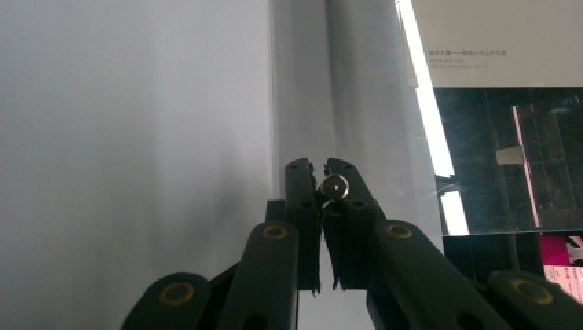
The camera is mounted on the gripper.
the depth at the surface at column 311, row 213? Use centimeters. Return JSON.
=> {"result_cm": 7.6}
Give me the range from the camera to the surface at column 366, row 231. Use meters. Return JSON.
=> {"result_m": 0.076}
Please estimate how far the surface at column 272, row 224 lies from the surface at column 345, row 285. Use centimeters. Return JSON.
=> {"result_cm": 2.8}
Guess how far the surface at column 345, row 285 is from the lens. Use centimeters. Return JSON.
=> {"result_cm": 8.1}
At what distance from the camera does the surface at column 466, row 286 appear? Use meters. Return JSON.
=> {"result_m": 0.053}
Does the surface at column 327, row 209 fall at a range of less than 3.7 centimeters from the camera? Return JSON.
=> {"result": false}
